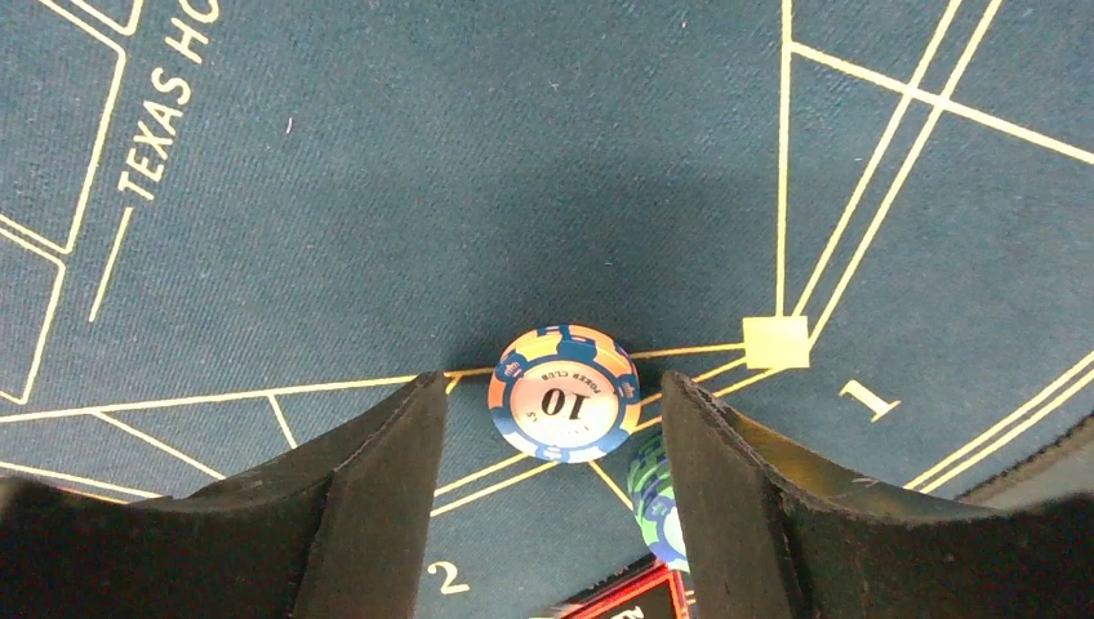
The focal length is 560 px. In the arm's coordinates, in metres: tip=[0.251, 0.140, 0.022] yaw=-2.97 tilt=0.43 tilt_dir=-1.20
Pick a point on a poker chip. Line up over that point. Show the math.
Poker chip: at (564, 381)
Going straight down, the gripper lands at: (550, 416)
Offset right in the picture ≈ 0.003 m
Offset up in the picture ≈ 0.012 m
Picture right, in the arm's axes = (cos(yaw), sin(yaw)) = (cos(-2.97), sin(-2.97)) = (-0.985, -0.171)
Picture up, in the arm's axes = (-sin(yaw), cos(yaw)) = (0.171, -0.985)
Move = offset right · picture right + offset up · picture up = 0.003 · (-0.985, -0.171) + 0.012 · (0.171, -0.985) = (-0.001, -0.012) m
Goal = tip + move = (0.251, 0.140) + (-0.001, -0.012) = (0.250, 0.128) m
Length of the move = √((-0.001)² + (-0.012)²) = 0.012 m
Lined up to begin with (within 0.02 m)? 0.012 < 0.02, so yes
